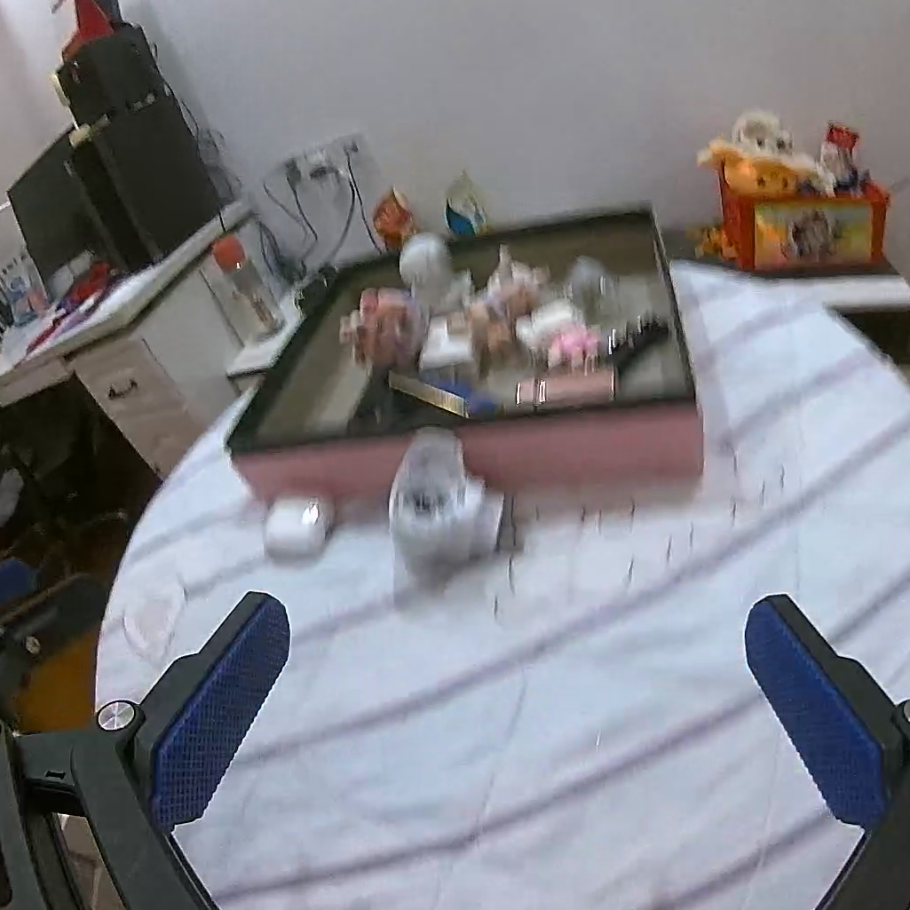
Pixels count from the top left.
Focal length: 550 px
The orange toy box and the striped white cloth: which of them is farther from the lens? The orange toy box
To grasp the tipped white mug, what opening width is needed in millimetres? 52 mm
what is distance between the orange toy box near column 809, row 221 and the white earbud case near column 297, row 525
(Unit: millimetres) 1001 mm
